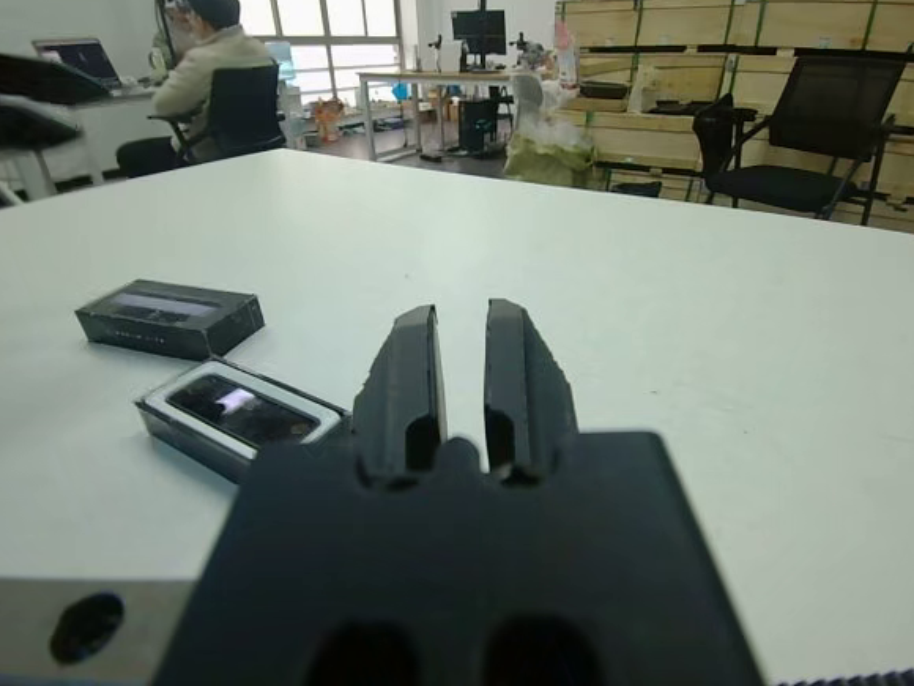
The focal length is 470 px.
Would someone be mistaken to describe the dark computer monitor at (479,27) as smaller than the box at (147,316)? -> Yes
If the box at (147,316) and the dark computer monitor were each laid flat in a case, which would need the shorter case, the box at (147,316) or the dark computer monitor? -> The box
